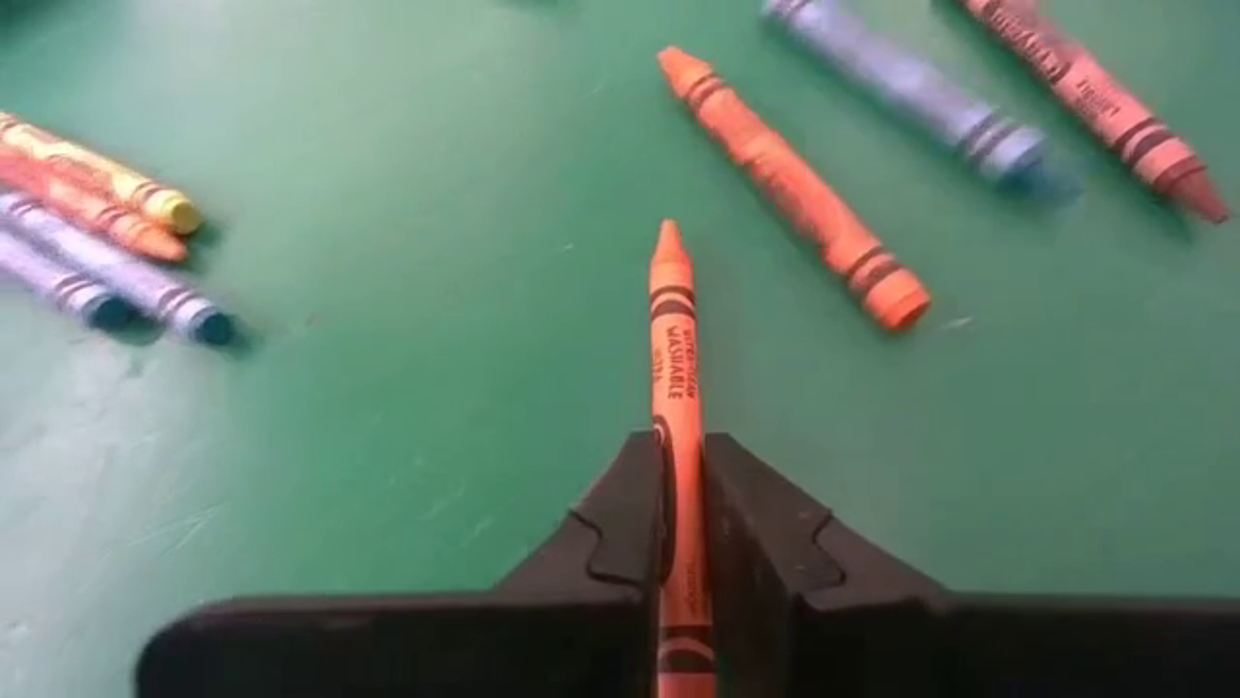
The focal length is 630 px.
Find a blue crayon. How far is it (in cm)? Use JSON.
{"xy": [1000, 146], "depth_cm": 12.9}
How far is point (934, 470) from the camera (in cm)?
10.4
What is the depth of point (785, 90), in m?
0.149
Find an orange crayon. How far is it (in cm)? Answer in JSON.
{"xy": [884, 284], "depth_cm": 11.4}
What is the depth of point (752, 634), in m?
0.070
